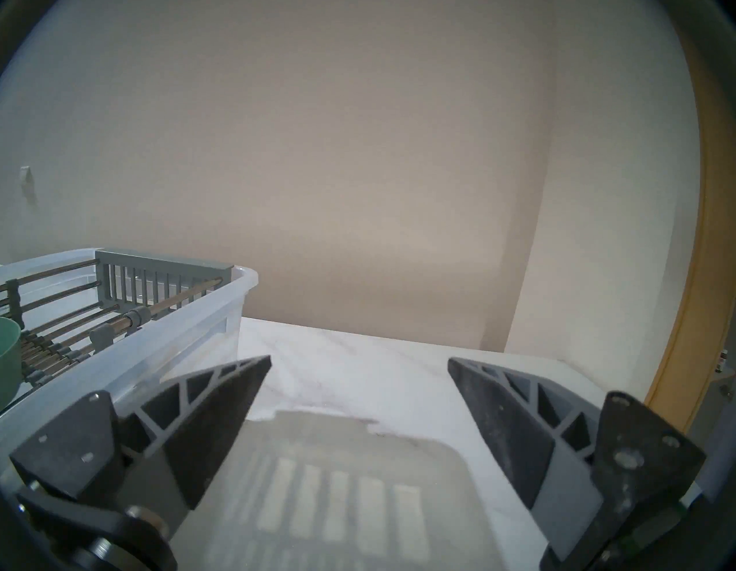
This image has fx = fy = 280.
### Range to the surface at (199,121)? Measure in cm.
85.0 centimetres

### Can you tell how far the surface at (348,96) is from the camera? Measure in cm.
86.6 centimetres

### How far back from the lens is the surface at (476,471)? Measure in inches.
14.8 inches

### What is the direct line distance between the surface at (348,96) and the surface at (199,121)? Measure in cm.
51.3 centimetres

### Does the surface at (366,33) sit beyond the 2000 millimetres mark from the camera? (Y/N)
N

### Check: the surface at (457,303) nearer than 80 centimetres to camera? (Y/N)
N

